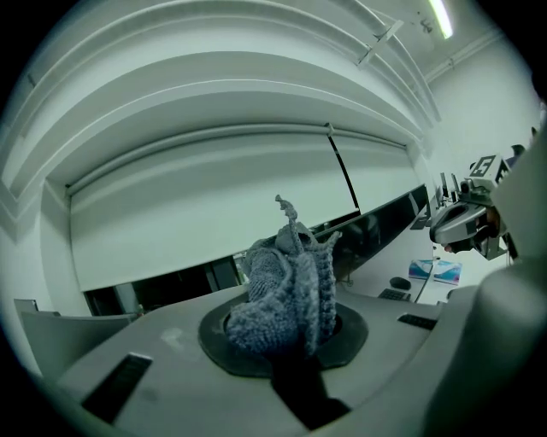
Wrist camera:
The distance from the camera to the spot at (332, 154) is 73.0 centimeters.
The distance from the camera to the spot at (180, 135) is 44.6 centimeters.
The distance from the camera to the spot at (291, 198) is 59.8 centimeters.
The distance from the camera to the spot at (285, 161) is 61.8 centimeters.
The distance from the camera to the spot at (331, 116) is 63.9 centimeters.
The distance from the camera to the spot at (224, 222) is 49.8 centimeters.
